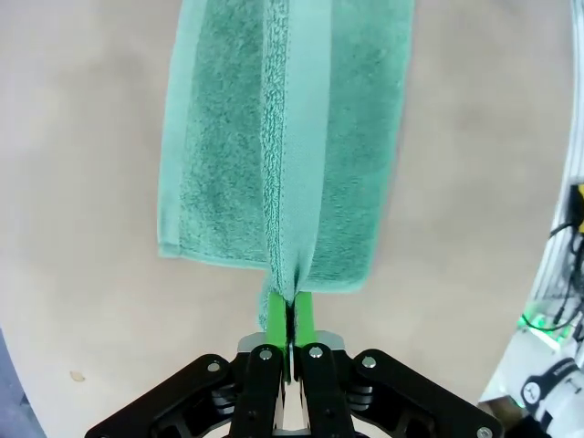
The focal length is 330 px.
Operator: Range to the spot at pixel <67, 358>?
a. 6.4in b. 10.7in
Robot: b.
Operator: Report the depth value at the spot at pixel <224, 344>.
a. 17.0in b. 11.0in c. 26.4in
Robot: b.
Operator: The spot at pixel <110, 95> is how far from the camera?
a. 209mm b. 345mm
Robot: a.
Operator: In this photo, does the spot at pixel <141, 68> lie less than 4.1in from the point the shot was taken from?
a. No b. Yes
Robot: a.
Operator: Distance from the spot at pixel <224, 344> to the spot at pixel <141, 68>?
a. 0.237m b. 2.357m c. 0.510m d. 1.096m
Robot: a.
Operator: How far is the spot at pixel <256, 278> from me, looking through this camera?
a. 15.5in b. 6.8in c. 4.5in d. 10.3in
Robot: d.
